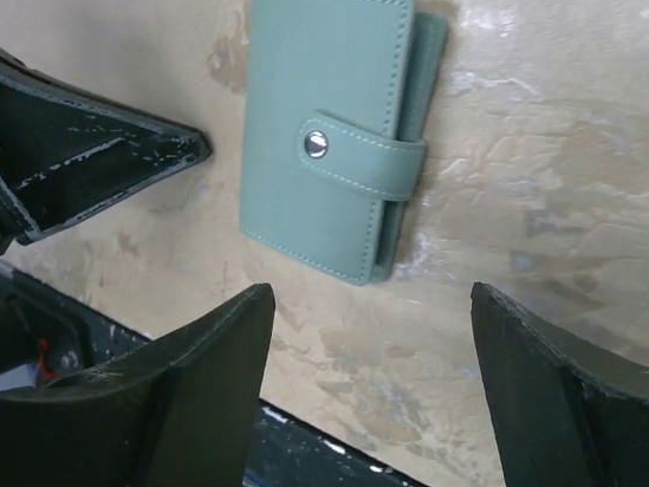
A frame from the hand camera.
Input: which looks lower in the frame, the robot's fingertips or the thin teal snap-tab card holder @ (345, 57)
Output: the robot's fingertips
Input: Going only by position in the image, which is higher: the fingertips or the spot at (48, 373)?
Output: the fingertips
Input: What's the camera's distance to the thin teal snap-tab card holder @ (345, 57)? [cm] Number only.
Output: 15.5
